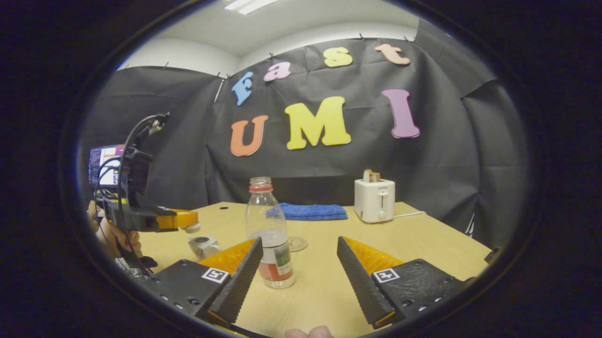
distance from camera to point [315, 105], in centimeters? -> Roughly 75.2 cm.
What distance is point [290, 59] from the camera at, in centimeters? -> Roughly 89.0 cm.
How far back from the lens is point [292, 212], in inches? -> Roughly 23.1 in.
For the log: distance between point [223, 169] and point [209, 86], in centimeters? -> Roughly 108.8 cm.
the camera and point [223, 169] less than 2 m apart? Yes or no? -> Yes.
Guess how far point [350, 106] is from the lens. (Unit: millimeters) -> Roughly 670 mm.
